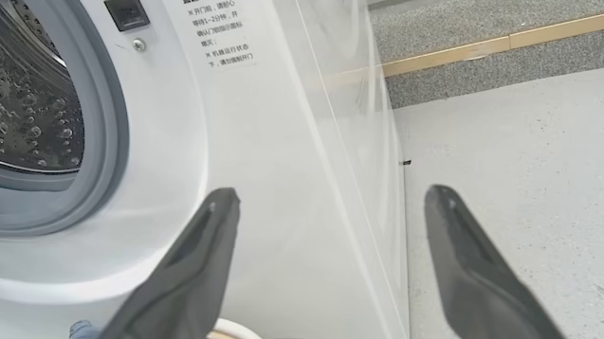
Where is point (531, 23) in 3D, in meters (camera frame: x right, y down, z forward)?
(0.499, -0.321, 0.984)

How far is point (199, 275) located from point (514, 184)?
81.5cm

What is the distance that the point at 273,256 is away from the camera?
43.1 cm

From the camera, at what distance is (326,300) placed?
0.46 meters

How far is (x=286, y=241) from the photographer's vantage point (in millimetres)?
418

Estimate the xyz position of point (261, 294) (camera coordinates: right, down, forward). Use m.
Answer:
(-0.041, 0.125, 0.468)

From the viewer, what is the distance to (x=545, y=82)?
39.86 inches

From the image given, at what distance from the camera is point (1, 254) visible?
52.5 centimetres

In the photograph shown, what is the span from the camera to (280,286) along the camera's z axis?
1.497ft

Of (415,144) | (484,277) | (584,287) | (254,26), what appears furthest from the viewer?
(415,144)

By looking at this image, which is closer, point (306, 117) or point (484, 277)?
point (484, 277)

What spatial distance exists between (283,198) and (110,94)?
6.15 inches

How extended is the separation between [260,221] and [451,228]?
32.0 cm

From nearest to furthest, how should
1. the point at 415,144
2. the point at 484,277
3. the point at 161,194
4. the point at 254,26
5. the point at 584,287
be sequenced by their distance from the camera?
the point at 484,277 < the point at 254,26 < the point at 161,194 < the point at 584,287 < the point at 415,144

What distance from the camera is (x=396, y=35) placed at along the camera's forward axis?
3.767ft

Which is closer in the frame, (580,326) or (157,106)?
(157,106)

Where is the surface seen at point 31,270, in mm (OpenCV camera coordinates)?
(-299, 112, 534)

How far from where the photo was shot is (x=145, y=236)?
469 mm

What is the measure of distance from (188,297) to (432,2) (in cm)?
130.5

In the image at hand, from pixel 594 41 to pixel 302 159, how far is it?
0.90m

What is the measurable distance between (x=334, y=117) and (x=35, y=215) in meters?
0.32

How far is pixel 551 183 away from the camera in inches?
30.74

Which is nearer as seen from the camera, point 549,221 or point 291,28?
point 291,28
